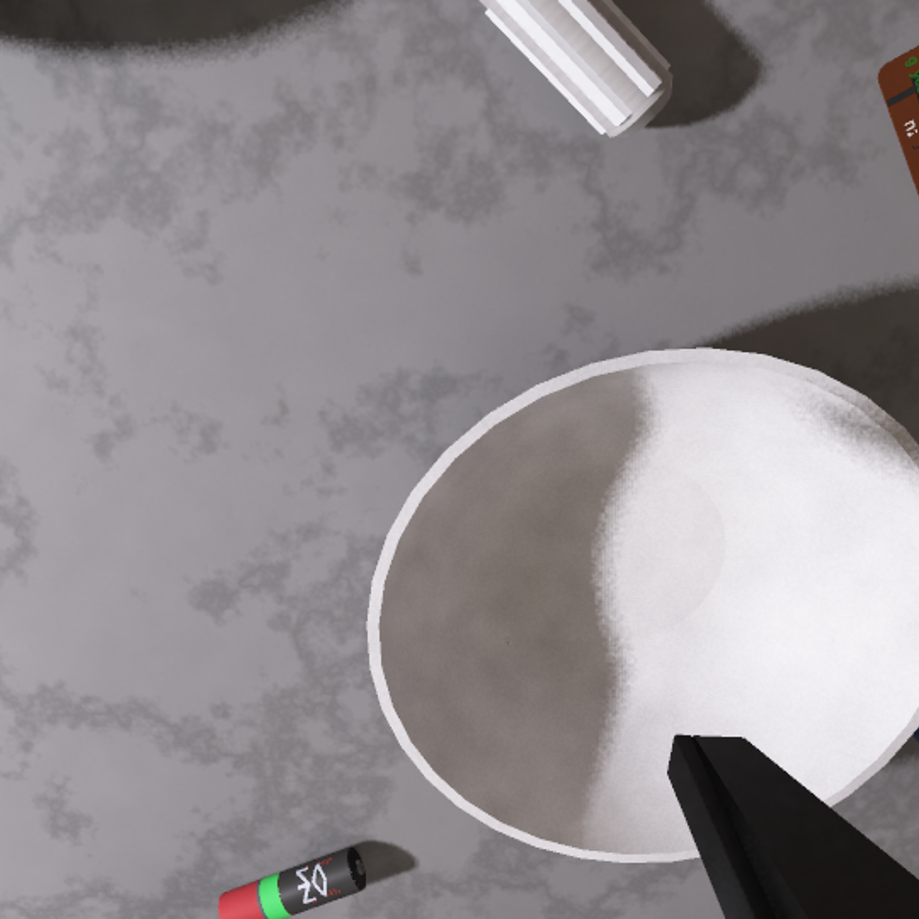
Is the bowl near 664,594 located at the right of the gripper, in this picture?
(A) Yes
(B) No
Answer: A
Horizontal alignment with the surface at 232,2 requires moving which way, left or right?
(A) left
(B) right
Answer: A
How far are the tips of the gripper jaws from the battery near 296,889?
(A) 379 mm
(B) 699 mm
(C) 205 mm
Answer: C
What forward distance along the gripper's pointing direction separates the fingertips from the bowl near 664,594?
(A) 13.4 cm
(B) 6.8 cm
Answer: A
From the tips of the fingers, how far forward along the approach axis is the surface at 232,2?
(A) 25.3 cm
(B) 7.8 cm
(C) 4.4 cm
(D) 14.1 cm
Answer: D
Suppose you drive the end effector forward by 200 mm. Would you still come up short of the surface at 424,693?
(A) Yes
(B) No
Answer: B
